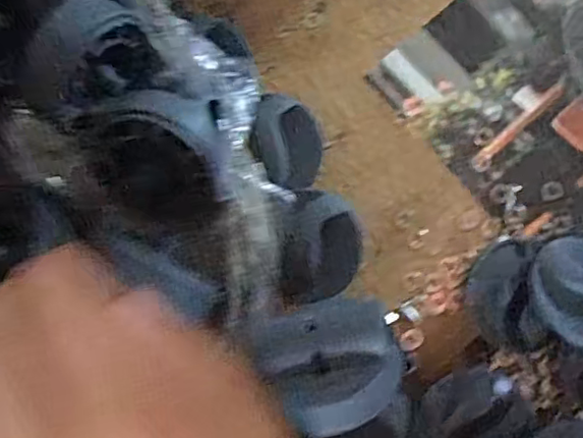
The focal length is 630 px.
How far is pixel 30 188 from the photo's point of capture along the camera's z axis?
321 mm

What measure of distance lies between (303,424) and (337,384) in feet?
0.07

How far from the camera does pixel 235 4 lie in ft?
1.21

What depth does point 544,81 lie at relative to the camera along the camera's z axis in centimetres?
34.5

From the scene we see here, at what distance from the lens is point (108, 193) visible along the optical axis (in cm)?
33.1

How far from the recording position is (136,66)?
319 mm

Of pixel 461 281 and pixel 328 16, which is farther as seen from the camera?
pixel 328 16

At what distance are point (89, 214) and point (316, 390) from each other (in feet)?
0.48

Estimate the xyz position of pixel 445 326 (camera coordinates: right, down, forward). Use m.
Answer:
(0.080, 0.056, 0.325)

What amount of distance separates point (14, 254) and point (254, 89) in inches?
5.47

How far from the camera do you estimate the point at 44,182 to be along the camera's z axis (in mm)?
323

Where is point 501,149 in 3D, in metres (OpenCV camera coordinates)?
(0.115, -0.038, 0.340)

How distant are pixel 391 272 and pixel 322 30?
144 mm

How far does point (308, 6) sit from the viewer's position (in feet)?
1.20

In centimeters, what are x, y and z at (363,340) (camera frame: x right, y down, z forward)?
(3.2, 5.3, 27.7)

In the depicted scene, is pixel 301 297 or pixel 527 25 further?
pixel 527 25

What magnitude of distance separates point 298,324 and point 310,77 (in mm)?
144

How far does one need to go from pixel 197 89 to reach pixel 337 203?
88 millimetres

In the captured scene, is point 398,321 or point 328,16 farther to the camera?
point 328,16

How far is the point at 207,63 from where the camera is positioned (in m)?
0.31

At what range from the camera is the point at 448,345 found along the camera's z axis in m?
0.32
